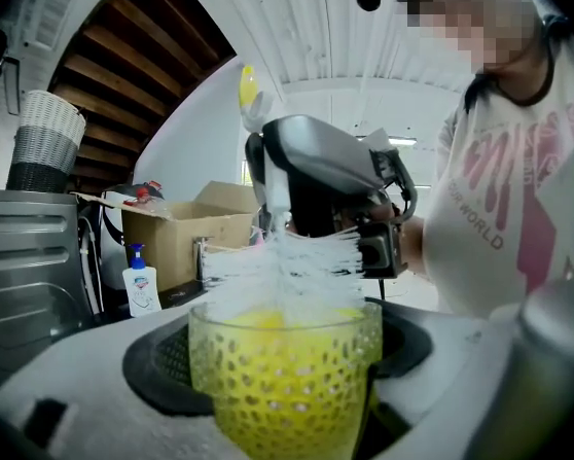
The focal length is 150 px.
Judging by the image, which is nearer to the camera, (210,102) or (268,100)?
(268,100)

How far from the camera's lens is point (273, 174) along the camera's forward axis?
66 mm

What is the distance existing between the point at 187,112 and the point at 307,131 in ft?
6.841

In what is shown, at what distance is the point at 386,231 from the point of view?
12.5 centimetres

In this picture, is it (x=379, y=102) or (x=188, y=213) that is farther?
(x=379, y=102)

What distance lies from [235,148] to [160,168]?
1017 millimetres

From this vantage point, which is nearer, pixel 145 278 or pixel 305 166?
pixel 305 166

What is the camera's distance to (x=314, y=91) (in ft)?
5.186

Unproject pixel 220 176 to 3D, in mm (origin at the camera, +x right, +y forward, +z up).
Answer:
(-589, 1268, 479)

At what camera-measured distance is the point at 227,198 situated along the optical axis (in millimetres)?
1085

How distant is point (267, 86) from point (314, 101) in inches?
32.49

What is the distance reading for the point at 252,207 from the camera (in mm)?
1025

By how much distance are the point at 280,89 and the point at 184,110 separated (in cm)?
117.2

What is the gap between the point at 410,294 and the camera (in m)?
2.324

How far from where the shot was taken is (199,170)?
1303 mm

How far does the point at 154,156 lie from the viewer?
1.416 meters

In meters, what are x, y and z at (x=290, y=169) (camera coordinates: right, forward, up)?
(0.002, 0.065, 0.027)
